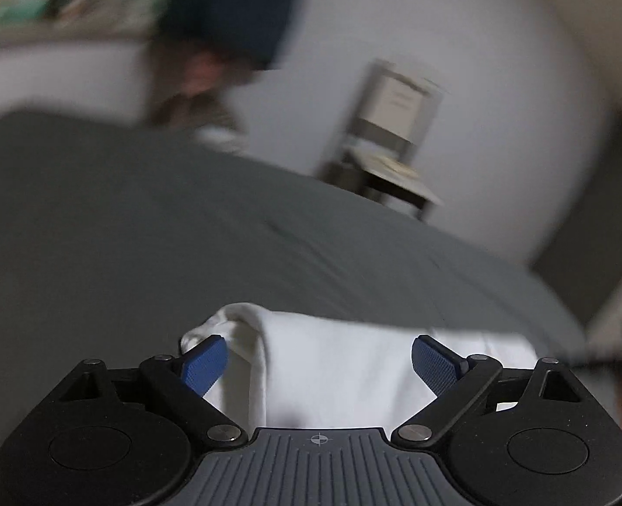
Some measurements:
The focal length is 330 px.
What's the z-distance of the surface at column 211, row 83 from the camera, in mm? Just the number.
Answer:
1193
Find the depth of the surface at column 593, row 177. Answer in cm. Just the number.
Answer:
205.2
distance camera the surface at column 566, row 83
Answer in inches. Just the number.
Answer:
65.2
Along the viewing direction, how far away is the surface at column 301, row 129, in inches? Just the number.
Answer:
65.8
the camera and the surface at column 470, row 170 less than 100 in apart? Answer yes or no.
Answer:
Yes
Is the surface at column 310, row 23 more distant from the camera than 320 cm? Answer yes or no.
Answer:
No
